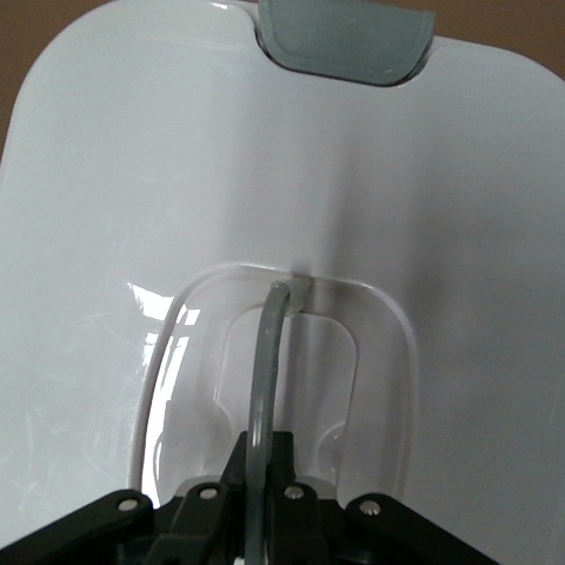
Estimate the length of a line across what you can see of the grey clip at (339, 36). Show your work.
Physical size ~ 6.1 cm
Edges: (260, 23), (425, 52)
Apparent size = sqrt((425 - 260)**2 + (52 - 23)**2) = 168 px
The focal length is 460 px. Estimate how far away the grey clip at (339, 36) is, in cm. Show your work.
Distance from the camera = focal length * physical size / apparent size = 460 * 6.1 / 168 = 16.7 cm
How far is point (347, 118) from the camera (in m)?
0.170
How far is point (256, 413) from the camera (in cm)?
14.0
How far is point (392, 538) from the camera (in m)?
0.098
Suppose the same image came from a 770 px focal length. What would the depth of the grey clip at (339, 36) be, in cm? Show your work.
Distance from the camera = focal length * physical size / apparent size = 770 * 6.1 / 168 = 28.0 cm
